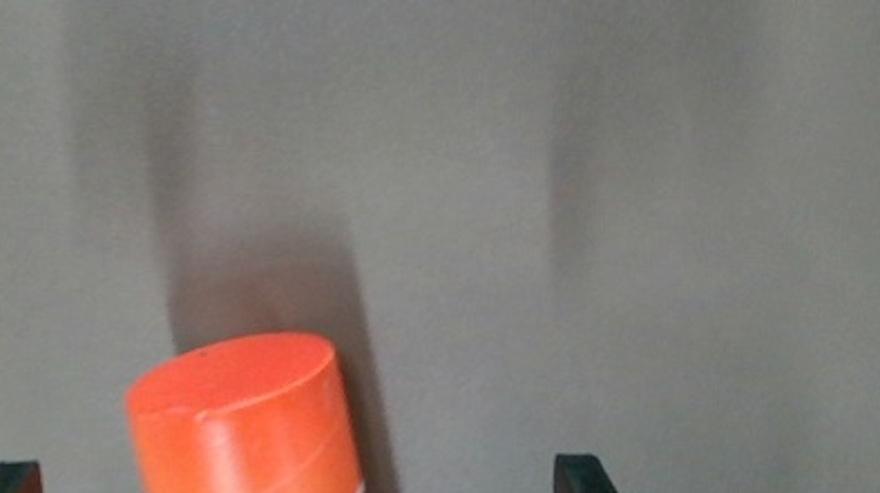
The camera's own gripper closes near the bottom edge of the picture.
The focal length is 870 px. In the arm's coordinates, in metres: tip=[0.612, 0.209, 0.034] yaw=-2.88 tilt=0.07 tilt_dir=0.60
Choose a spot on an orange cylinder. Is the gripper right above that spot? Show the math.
Orange cylinder: at (244, 445)
Going straight down, the gripper lands at: (309, 457)
Error right in the image ≈ -0.012 m
Error up in the image ≈ 0.004 m
Image right, in the arm's axes = (cos(yaw), sin(yaw)) = (cos(-2.88), sin(-2.88)) = (-0.966, -0.259)
Image up, in the arm's axes = (-sin(yaw), cos(yaw)) = (0.259, -0.966)
Move = error right × image right + error up × image up = -0.012 × (-0.966, -0.259) + 0.004 × (0.259, -0.966) = (0.013, -0.001) m
Target = tip + move = (0.612, 0.209) + (0.013, -0.001) = (0.625, 0.208) m
Distance to move = √(0.013² + (-0.001)²) = 0.013 m
Lined up (within 0.02 m)? 0.013 < 0.02, so yes
